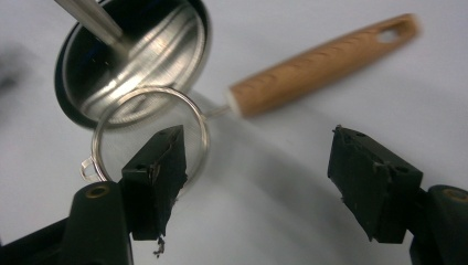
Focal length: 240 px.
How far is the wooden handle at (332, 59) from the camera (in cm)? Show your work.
Physical span: about 12.6 cm
Edge pixels: (231, 106), (417, 22)
Span in the image = sqrt((417 - 231)^2 + (106 - 22)^2) = 204 px
Depth = focal length * physical span / span in the image = 240 * 12.6 / 204 = 14.8 cm
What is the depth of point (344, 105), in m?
0.15
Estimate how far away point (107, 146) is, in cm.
18.0
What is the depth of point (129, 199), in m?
0.07
